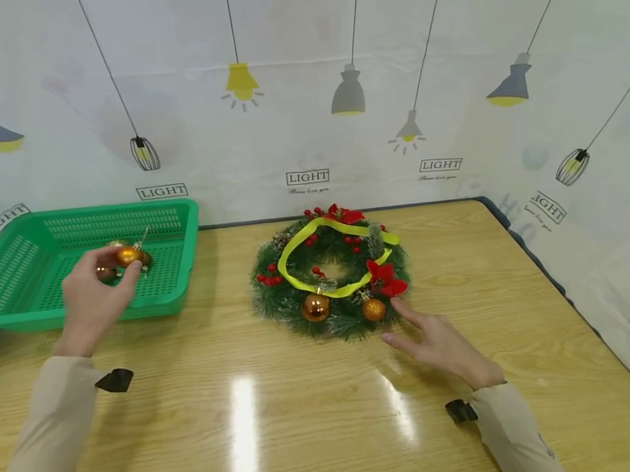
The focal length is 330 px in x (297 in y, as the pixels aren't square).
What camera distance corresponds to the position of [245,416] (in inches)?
18.27

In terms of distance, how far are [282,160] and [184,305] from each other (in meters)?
0.36

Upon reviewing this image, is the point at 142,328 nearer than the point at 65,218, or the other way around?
the point at 142,328

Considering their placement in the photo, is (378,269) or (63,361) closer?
(63,361)

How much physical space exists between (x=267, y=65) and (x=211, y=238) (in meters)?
0.40

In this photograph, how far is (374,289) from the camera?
545 mm

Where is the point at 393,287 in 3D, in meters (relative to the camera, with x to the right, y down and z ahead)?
(0.131, 0.097, 0.551)

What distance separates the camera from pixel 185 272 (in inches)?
20.60

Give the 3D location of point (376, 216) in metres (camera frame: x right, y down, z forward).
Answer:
(0.141, -0.050, 0.759)

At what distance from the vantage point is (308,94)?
577 millimetres

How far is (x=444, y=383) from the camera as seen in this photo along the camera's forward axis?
49.9 cm

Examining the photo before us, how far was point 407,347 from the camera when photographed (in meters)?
0.46

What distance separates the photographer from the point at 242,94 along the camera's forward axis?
55.3cm

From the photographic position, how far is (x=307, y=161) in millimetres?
673

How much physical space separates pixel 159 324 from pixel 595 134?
786 millimetres

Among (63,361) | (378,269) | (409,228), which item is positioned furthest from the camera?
(409,228)

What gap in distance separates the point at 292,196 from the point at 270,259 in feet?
0.62

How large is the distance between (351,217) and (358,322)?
22.8 cm

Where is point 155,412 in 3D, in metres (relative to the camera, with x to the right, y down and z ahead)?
(-0.226, 0.278, 0.465)

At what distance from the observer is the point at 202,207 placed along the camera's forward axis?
2.272ft

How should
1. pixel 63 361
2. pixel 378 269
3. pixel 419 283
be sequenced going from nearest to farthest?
pixel 63 361
pixel 378 269
pixel 419 283

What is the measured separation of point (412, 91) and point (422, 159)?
6.42 inches

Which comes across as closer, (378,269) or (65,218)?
(378,269)
